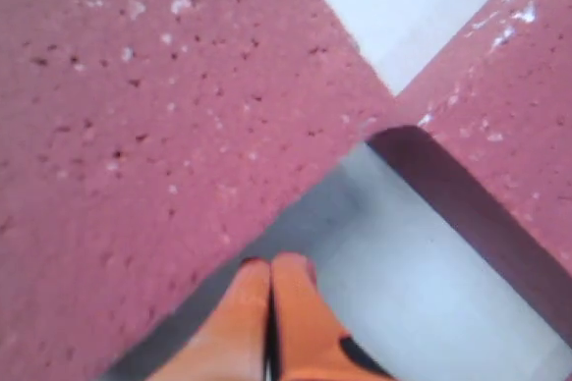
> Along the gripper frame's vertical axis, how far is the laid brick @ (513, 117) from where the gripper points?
3.7 centimeters up.
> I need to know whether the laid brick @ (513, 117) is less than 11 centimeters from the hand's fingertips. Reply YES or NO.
YES.
